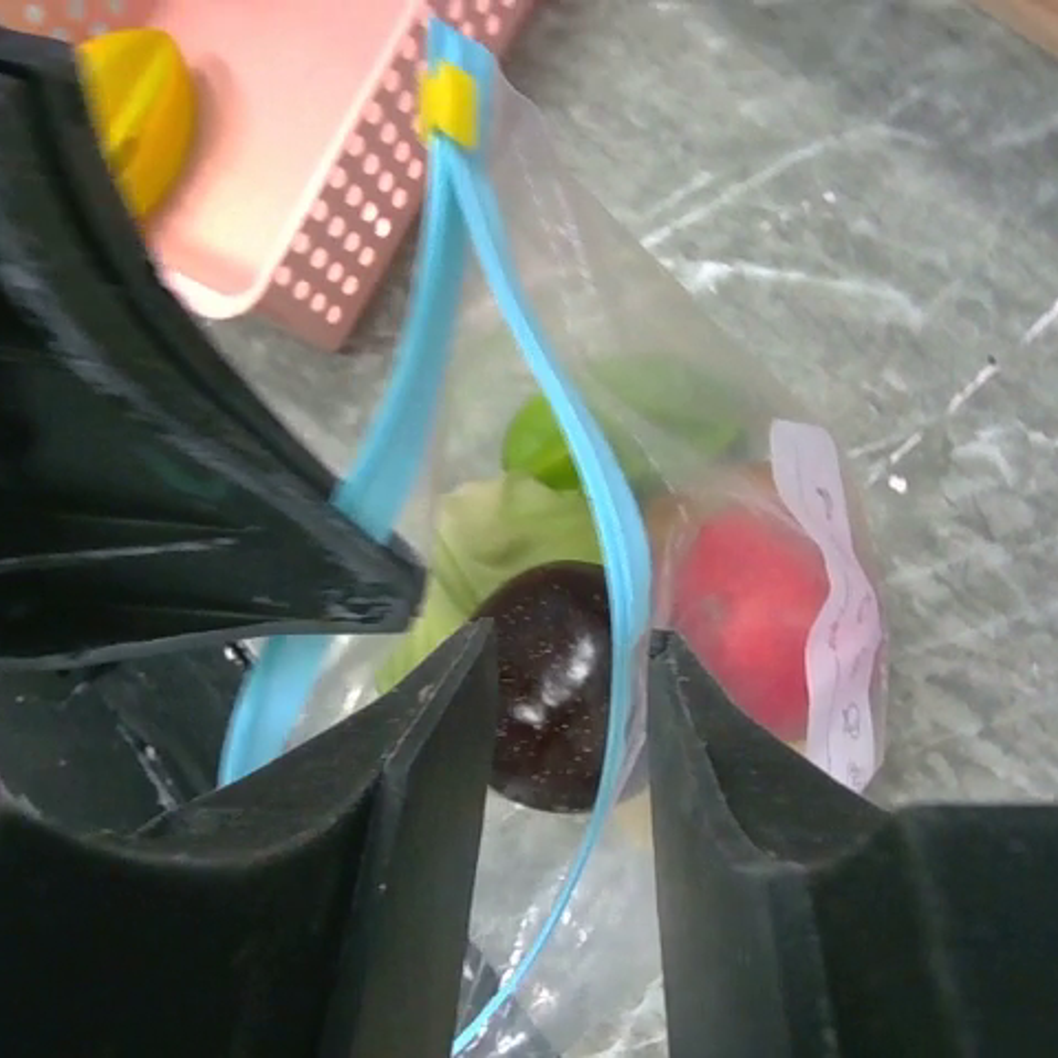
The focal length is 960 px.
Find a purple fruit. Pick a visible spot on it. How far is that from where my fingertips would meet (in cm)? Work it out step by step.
Where the fingertips would meet: pixel (566, 645), depth ≈ 14.9 cm
Purple fruit: pixel (547, 686), depth ≈ 22.7 cm
Ahead = object depth - fingertip depth = 22.7 - 14.9 = 7.8 cm
Right of the fingertips ≈ -0.8 cm
Down from the fingertips ≈ 2.0 cm
Distance = √(ahead² + right² + down²) = √(7.8² + (-0.8)² + 2.0²) = 8.1 cm
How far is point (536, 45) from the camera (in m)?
0.446
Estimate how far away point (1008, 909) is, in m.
0.031
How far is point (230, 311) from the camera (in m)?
0.363
